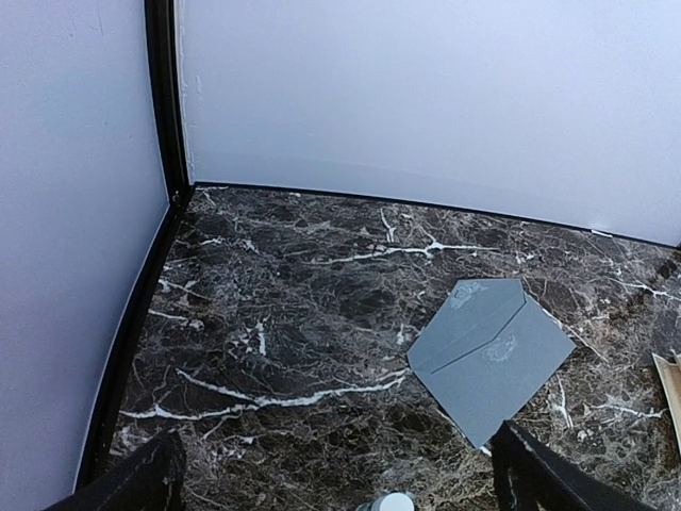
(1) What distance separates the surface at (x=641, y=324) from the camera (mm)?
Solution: The camera sees the surface at (x=641, y=324) at a depth of 443 millimetres.
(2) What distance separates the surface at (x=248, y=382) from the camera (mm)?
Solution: The camera sees the surface at (x=248, y=382) at a depth of 330 millimetres.
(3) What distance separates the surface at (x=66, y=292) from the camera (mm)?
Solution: The camera sees the surface at (x=66, y=292) at a depth of 270 millimetres.
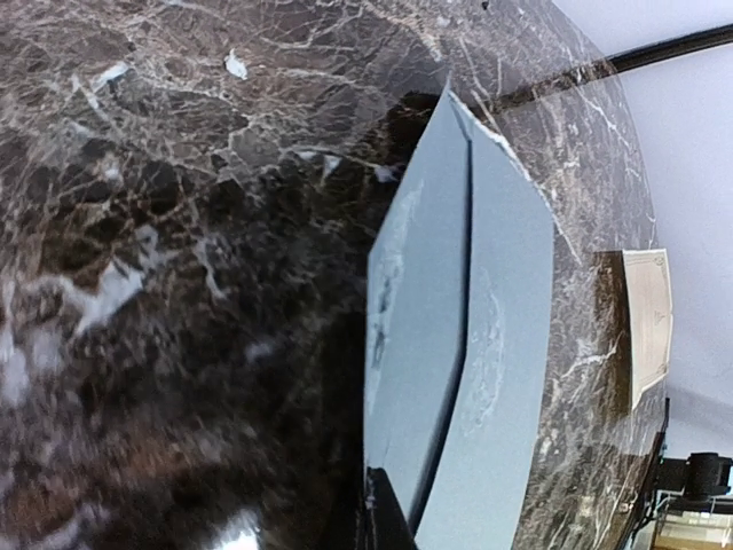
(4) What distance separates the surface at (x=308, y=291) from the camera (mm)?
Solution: The camera sees the surface at (x=308, y=291) at a depth of 112 millimetres.
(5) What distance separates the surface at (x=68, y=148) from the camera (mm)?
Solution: The camera sees the surface at (x=68, y=148) at a depth of 71 millimetres.
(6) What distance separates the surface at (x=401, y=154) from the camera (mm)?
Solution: The camera sees the surface at (x=401, y=154) at a depth of 140 millimetres.
